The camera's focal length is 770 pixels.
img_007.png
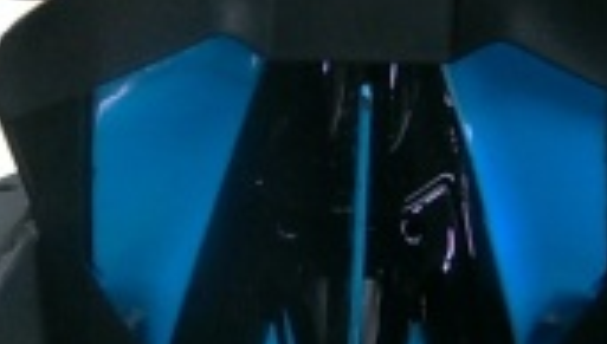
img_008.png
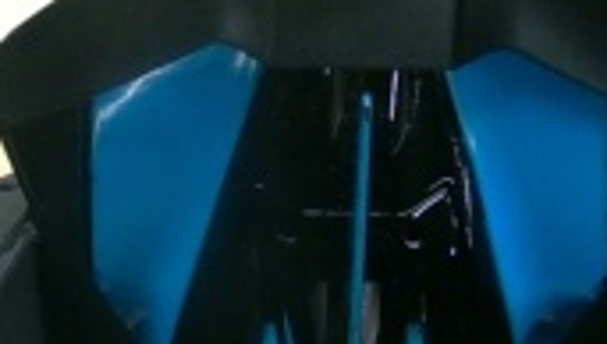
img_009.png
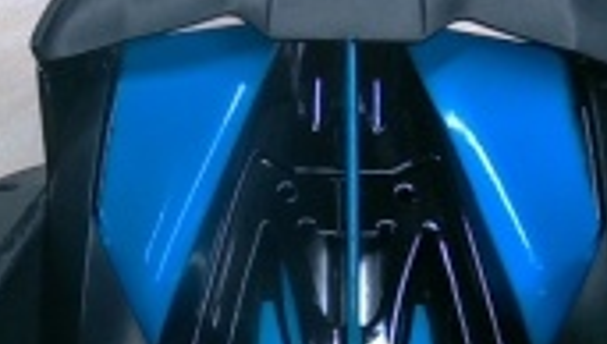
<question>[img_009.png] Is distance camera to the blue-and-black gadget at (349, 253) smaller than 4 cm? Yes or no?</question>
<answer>no</answer>
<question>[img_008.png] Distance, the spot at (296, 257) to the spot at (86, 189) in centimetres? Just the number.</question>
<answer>2.1</answer>
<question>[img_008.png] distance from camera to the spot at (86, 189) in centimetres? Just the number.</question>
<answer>7.4</answer>
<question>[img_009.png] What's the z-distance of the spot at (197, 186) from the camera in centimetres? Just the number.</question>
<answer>7.9</answer>
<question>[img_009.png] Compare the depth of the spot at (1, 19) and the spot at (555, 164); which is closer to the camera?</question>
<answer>spot at (555, 164)</answer>
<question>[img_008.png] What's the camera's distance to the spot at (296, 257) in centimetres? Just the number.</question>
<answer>7.6</answer>
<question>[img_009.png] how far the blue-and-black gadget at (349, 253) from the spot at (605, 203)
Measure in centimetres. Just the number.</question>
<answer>2.7</answer>
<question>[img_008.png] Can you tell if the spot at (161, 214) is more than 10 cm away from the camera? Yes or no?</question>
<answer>no</answer>
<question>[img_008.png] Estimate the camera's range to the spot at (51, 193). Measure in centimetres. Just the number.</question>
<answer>7.4</answer>
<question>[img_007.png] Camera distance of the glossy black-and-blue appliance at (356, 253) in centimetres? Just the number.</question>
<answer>7.5</answer>
